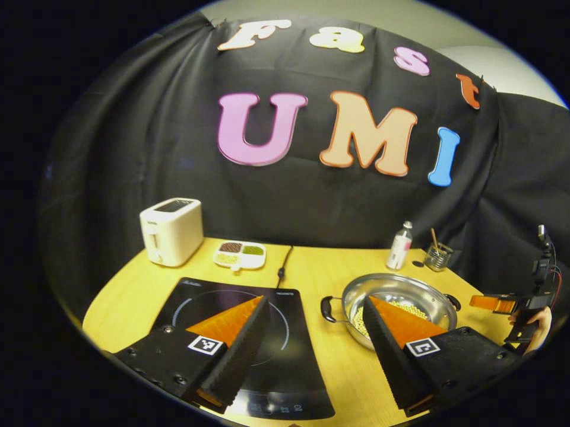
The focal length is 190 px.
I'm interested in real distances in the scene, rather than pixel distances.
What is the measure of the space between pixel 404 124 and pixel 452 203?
1.473 ft

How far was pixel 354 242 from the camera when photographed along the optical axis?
0.690 meters

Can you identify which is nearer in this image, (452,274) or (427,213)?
(452,274)

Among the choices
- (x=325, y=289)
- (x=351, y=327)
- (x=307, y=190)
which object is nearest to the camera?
(x=351, y=327)

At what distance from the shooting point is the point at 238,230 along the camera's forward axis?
0.674m

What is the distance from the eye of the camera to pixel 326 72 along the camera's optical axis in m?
0.445

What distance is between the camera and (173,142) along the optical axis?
1.800 ft

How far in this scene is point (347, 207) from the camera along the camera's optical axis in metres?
0.627

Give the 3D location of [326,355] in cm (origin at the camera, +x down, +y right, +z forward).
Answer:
(26.8, 5.4, 22.5)

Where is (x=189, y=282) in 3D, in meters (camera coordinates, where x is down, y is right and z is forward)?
(0.167, -0.217, 0.355)

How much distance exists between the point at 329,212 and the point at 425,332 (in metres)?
0.583

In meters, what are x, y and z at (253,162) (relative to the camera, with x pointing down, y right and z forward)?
(-0.178, -0.101, 0.569)

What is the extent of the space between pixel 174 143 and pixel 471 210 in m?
1.337

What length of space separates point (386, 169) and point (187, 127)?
70.3 centimetres

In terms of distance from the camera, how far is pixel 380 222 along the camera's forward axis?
0.648 metres

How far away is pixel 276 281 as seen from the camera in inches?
18.30

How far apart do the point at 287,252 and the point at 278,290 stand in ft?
0.867

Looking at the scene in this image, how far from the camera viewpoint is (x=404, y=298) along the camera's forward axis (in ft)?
1.133

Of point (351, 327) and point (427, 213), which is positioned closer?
point (351, 327)

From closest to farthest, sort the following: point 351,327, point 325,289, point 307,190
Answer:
1. point 351,327
2. point 325,289
3. point 307,190

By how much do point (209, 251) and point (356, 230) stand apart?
52.6cm

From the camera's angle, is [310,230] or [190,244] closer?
[190,244]

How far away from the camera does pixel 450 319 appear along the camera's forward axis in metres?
0.201
